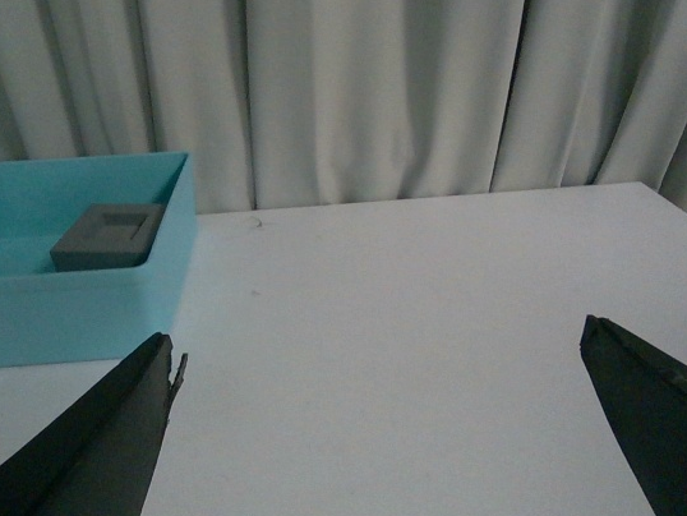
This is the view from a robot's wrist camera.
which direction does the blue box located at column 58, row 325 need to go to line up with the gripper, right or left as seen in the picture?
right

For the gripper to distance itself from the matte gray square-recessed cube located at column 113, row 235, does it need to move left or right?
right

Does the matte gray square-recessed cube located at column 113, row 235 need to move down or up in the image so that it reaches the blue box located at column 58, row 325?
down

